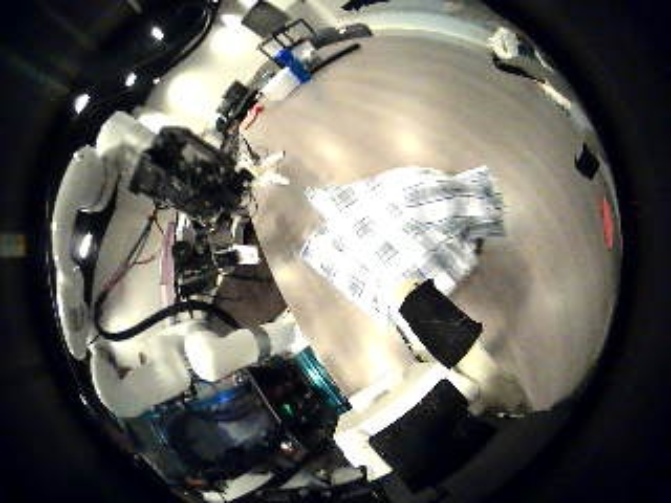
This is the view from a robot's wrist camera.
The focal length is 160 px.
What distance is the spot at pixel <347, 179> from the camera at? 35.4 centimetres
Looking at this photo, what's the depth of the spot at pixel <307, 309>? 36.3 centimetres
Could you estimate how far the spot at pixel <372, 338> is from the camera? 27.5 centimetres
